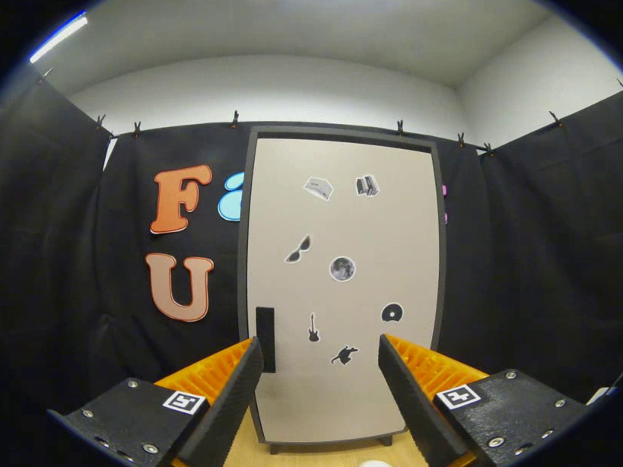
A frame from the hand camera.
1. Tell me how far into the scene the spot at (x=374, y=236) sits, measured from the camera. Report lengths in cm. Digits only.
38.6
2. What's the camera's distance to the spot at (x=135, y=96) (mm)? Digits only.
1200
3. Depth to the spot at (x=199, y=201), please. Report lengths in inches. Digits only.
33.8
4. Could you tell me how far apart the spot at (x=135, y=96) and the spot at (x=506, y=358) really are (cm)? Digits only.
290.3
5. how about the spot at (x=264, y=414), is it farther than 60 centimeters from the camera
no
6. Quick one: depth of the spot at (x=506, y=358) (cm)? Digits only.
75.0
